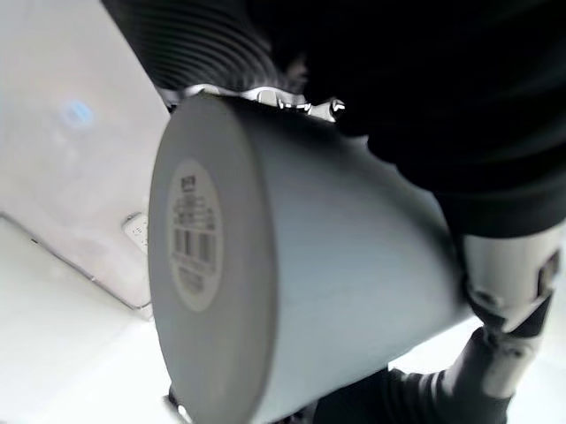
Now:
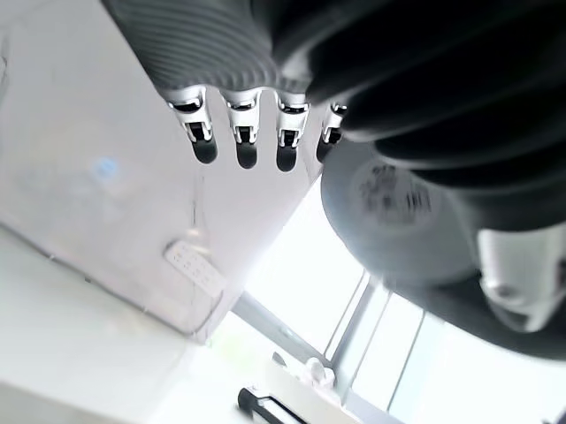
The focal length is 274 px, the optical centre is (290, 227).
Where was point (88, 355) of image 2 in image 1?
[22, 341]
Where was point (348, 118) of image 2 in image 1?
on the gripper
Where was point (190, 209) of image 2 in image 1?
hidden
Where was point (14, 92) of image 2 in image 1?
out of view
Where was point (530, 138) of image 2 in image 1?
on the gripper
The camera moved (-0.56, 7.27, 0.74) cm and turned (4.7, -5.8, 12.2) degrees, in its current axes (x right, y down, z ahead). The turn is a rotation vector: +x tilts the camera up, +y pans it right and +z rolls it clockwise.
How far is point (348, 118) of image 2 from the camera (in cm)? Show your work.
Same point in image 1: it moves with the camera, so can't triangulate
Depth ~ 7.0 cm
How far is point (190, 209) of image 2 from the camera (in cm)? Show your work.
Same point in image 1: hidden, so can't triangulate
Depth ~ 80.2 cm
